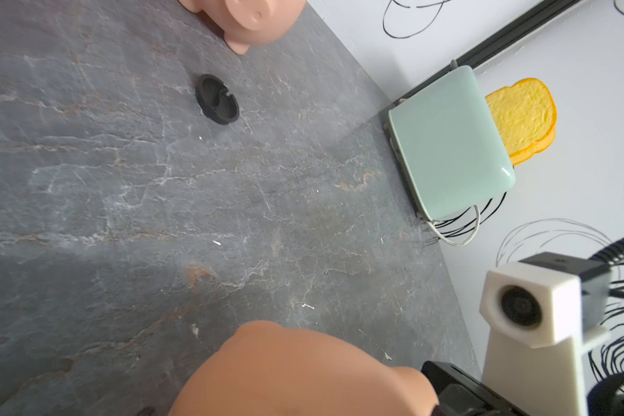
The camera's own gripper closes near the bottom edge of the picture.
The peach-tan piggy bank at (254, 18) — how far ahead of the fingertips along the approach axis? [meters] It's 0.195 m.
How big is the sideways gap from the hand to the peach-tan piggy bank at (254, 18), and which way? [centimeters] Around 2.8 cm to the left.
